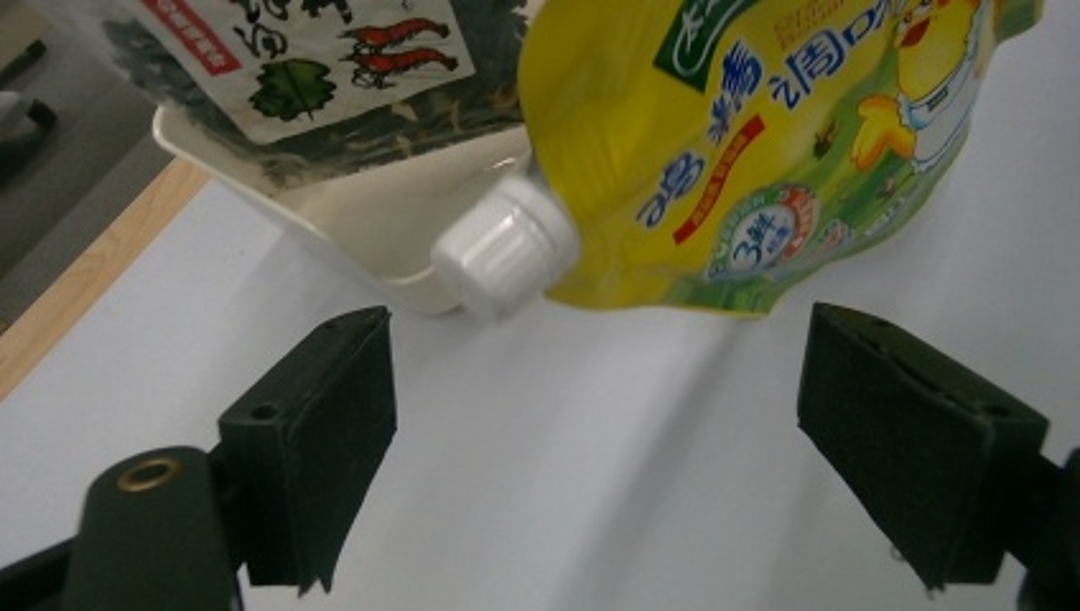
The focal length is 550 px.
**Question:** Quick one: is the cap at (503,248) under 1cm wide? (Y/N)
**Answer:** N.

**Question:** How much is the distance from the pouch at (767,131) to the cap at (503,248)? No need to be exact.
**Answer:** About 8cm.

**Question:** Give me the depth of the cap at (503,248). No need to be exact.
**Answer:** About 9cm.

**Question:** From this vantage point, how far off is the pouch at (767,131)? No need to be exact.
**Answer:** About 14cm.

